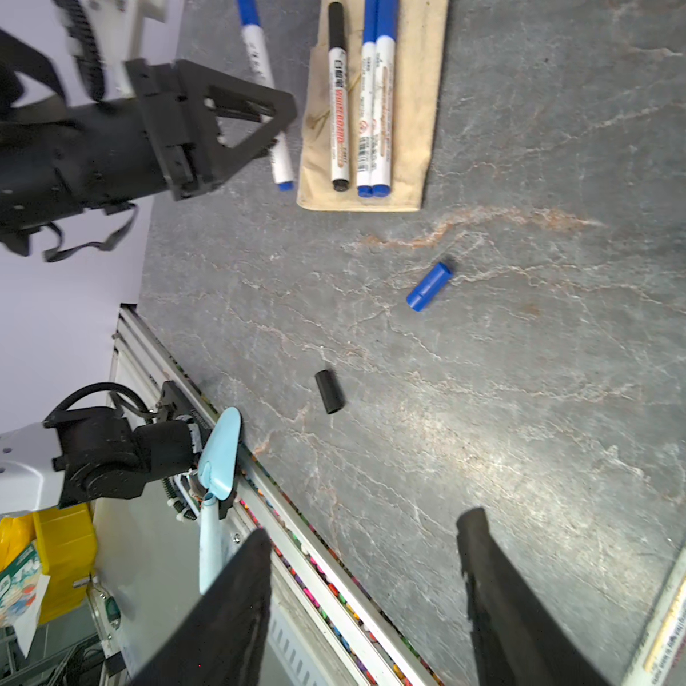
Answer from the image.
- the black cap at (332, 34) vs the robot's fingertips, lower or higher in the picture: Higher
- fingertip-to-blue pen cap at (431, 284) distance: 0.189 meters
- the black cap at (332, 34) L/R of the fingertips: Left
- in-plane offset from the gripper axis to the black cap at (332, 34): 0.024 meters left, 0.147 meters up
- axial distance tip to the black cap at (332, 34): 0.314 meters
